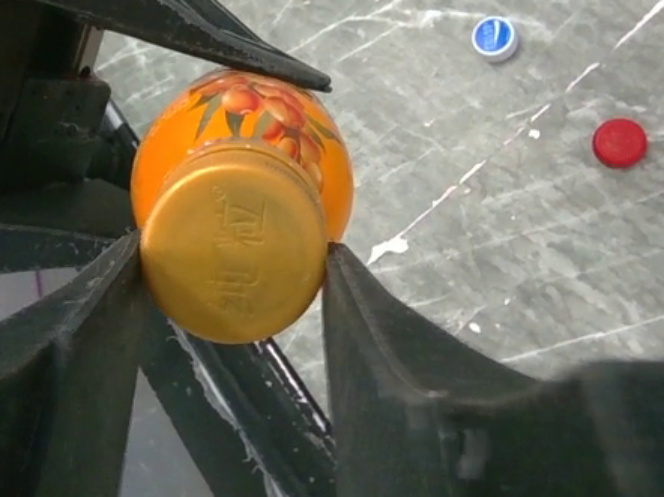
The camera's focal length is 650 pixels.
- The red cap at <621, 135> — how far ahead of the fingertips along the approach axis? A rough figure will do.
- about 8 inches
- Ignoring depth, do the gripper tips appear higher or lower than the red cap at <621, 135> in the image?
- lower
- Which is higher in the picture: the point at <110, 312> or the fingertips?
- the fingertips
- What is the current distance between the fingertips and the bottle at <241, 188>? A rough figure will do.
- about 1 inch
